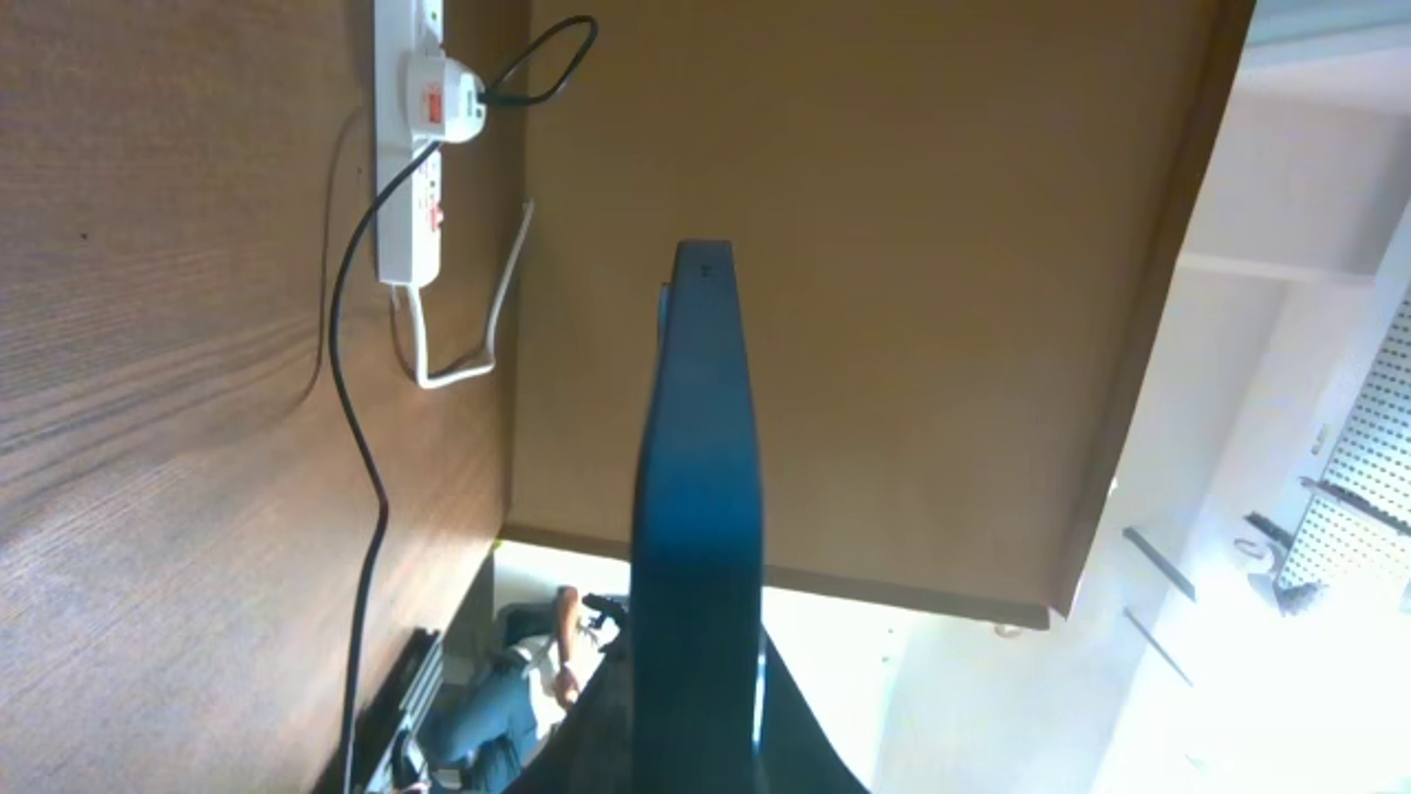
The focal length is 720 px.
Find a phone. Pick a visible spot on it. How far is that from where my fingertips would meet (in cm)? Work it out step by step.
Where the fingertips would meet: pixel (700, 651), depth ~ 9.5 cm
Phone: pixel (699, 508), depth ~ 6.5 cm
Forward = object depth - fingertip depth = 6.5 - 9.5 = -3.0 cm
Right of the fingertips ~ 0.0 cm
Down from the fingertips ~ -2.4 cm
Distance = sqrt(forward**2 + right**2 + down**2) = sqrt((-3.0)**2 + 0.0**2 + (-2.4)**2) = 3.8 cm
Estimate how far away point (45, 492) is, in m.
0.249
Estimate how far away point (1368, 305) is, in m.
1.917
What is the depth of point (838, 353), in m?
0.891
